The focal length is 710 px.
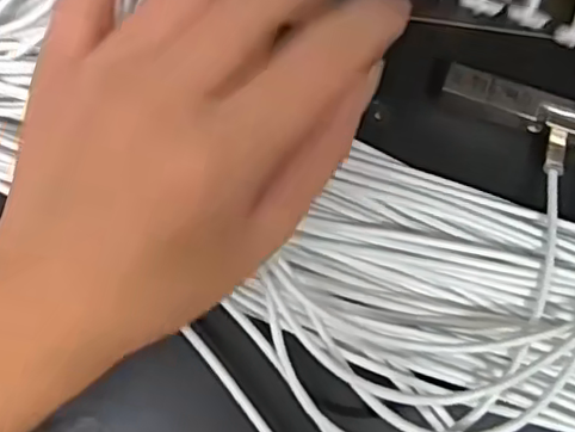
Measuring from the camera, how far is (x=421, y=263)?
29.6cm

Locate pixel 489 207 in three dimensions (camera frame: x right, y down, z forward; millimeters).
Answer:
(88, -5, 304)

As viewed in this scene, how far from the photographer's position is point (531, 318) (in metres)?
0.279

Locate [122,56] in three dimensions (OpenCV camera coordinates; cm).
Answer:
(-4.8, -4.7, 20.5)

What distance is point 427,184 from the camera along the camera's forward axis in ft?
1.009

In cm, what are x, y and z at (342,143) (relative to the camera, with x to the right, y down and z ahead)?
(1.9, -2.5, 24.3)

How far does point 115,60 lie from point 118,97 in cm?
1.1

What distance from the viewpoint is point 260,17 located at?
0.657 ft

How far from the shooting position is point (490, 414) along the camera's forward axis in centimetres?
27.8

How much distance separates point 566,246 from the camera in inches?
11.74

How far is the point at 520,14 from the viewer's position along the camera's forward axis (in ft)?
0.993

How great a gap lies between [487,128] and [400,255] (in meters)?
0.077

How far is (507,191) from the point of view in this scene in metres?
0.318

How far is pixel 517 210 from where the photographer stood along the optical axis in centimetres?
30.3
